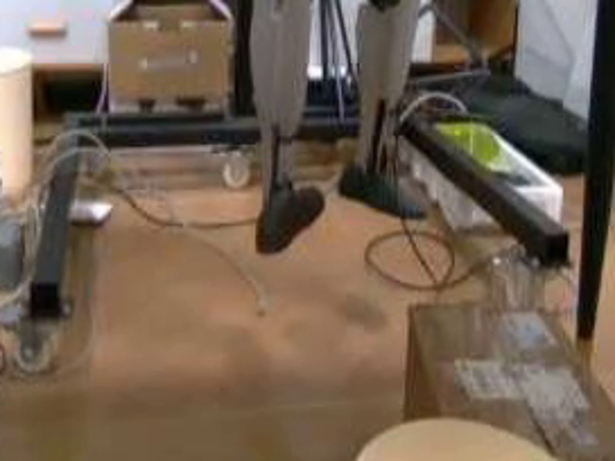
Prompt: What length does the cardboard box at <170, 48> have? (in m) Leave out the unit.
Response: 0.35

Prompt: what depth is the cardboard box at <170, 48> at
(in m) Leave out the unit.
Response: 2.13

